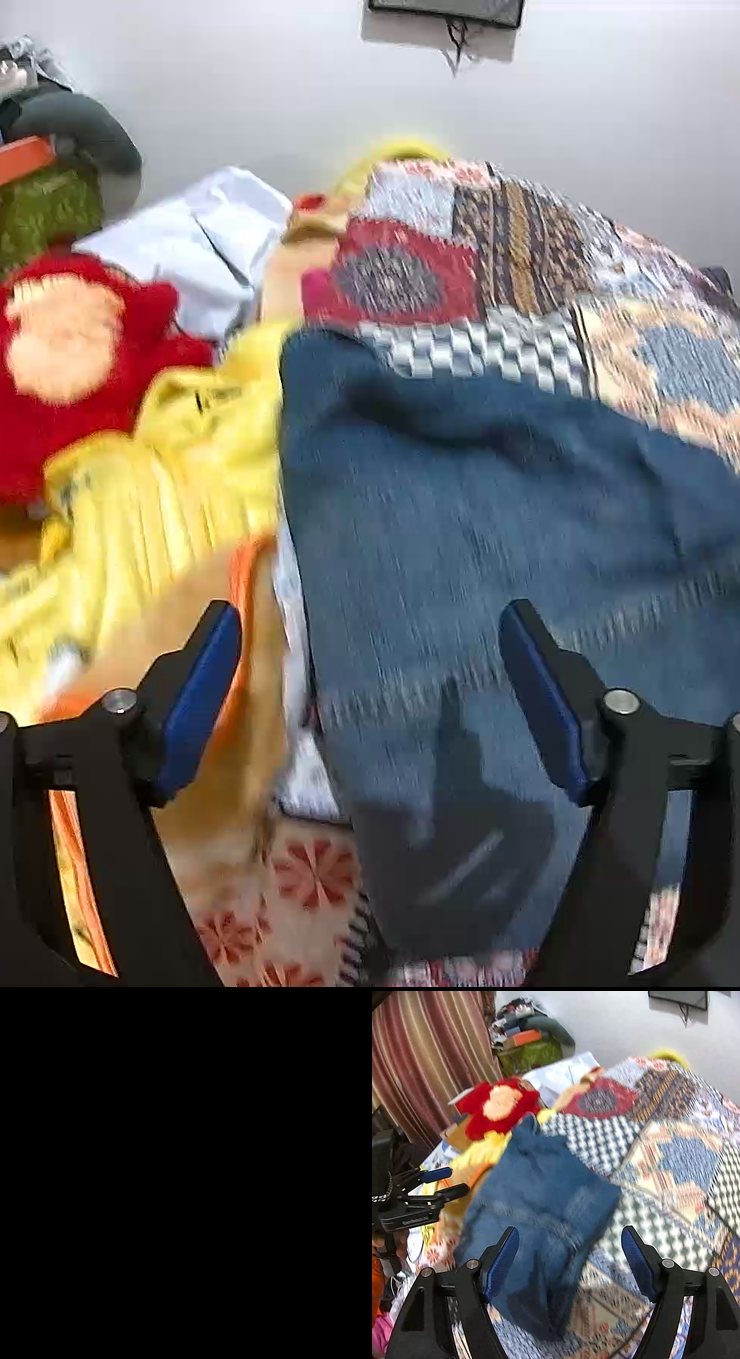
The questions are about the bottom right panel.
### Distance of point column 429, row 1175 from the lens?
About 23.8 cm.

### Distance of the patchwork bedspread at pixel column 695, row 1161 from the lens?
About 24.2 cm.

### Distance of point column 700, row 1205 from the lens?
About 20.4 cm.

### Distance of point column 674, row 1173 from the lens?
About 24.6 cm.

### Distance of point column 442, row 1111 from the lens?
About 123.2 cm.

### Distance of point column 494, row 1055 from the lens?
About 131.7 cm.

